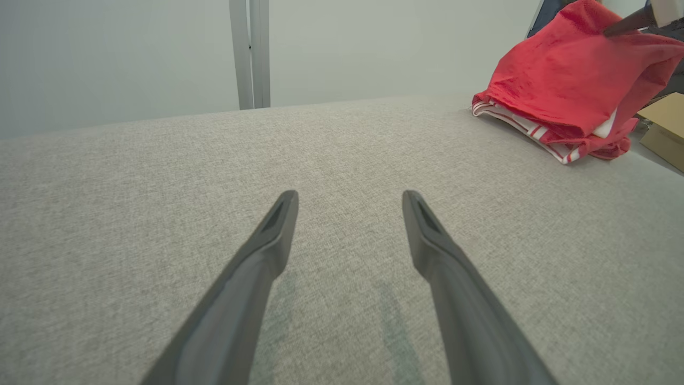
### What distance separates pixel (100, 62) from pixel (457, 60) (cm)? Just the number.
97.0

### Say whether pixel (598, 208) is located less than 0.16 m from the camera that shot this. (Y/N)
N

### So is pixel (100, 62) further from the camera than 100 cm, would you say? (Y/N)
N

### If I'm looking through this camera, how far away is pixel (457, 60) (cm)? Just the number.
89.9

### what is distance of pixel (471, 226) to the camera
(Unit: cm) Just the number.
17.0

